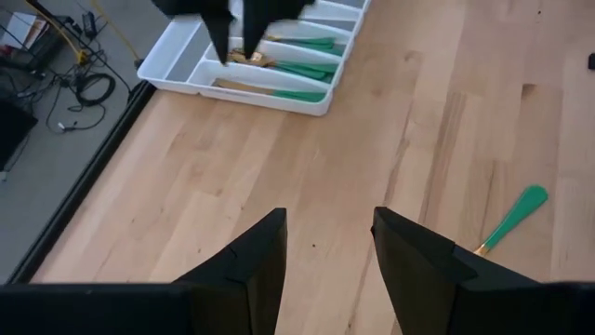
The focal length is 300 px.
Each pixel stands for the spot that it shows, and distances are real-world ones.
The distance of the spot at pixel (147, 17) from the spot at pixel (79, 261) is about 246 cm.
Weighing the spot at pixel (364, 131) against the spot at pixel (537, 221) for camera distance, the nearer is the spot at pixel (537, 221).
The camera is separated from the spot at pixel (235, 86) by 55 cm.
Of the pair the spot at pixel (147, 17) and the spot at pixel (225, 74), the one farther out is the spot at pixel (147, 17).
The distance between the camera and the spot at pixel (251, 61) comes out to 53 cm.
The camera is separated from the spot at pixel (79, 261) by 47 cm.
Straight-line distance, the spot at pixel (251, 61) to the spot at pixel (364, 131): 24 cm.
